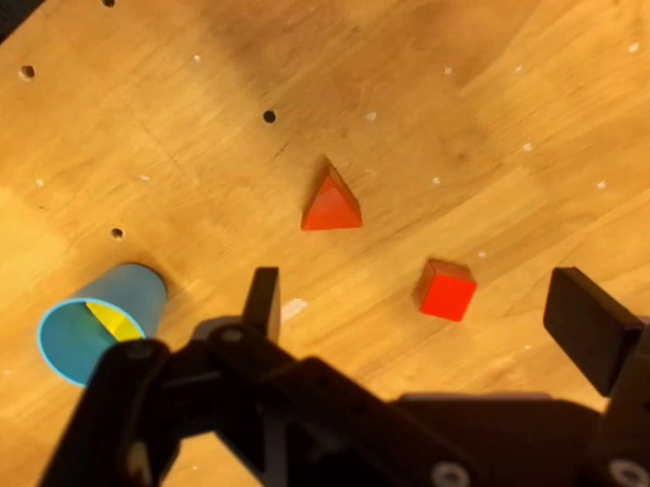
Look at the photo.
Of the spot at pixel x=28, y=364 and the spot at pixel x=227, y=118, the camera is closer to the spot at pixel x=227, y=118.
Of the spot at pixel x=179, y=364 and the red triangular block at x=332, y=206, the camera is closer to the spot at pixel x=179, y=364.
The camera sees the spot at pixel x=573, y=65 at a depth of 38.1 centimetres.
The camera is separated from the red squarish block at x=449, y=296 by 42.2 centimetres.
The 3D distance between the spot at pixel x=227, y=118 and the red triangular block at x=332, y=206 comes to 11.1 centimetres.
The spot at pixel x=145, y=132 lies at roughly 40.1 centimetres from the camera.
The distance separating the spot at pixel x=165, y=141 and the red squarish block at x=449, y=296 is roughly 26.8 centimetres.
